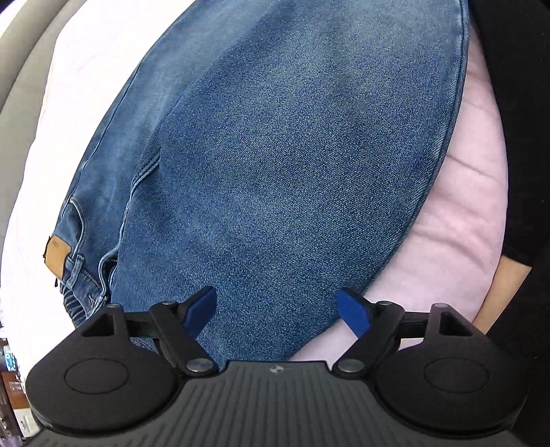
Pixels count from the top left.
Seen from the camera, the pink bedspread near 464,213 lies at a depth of 0.129 metres.
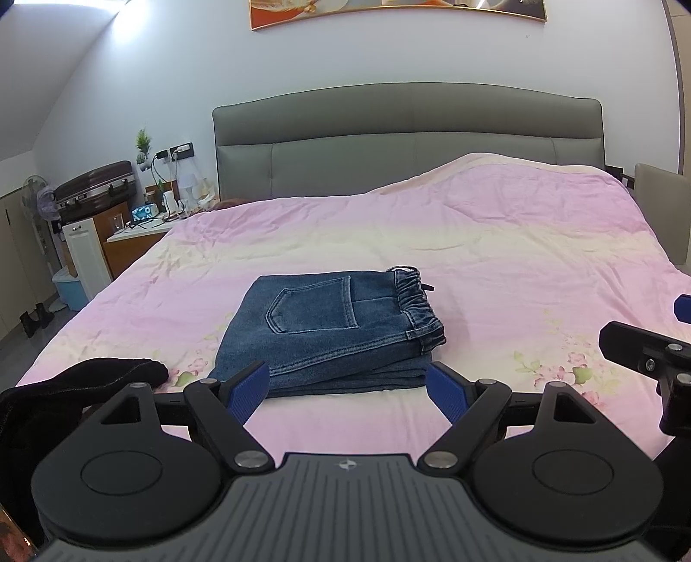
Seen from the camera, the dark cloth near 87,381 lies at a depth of 0.348 metres.
